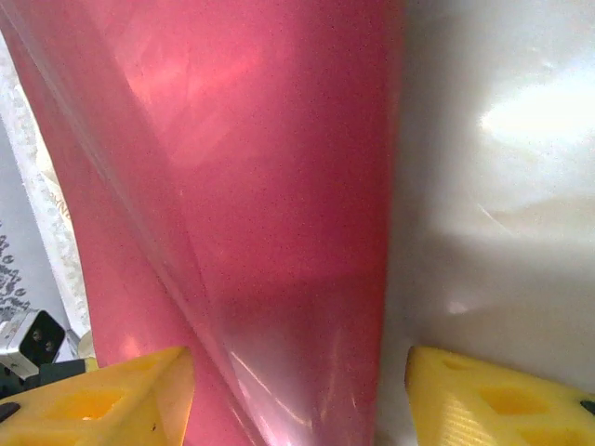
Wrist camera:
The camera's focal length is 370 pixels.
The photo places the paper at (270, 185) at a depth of 9.4 cm.
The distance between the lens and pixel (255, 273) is 10.6 cm.
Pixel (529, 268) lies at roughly 7.2 cm from the camera.
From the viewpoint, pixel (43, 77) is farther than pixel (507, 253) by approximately 10.5 cm.
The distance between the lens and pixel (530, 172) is 6.7 cm.
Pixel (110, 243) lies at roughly 16.9 cm from the camera.
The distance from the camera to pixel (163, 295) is 15.3 cm.
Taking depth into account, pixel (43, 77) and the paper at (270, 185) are 16.0 cm apart.
